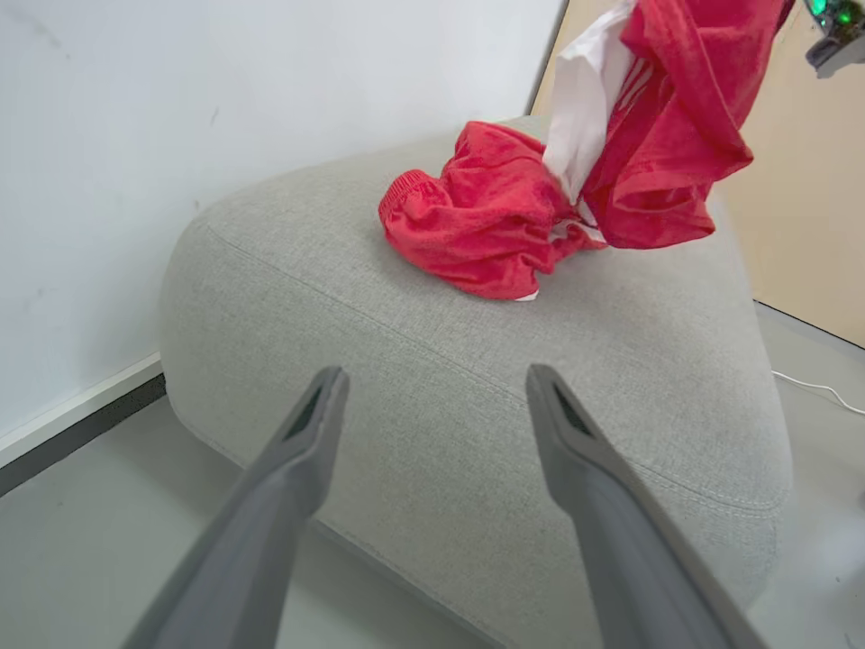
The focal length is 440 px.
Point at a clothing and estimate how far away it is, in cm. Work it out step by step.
Pixel: (497, 208)
Edge pixels: (417, 267), (551, 174)
Span in pixels = √((551 − 417)² + (267 − 174)²) = 163 px
Physical span ≈ 11.6 cm
Distance = focal length × physical span / span in pixels = 440 × 11.6 / 163 = 31.3 cm
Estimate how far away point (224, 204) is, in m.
0.393
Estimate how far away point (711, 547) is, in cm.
27.2
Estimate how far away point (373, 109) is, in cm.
74.2
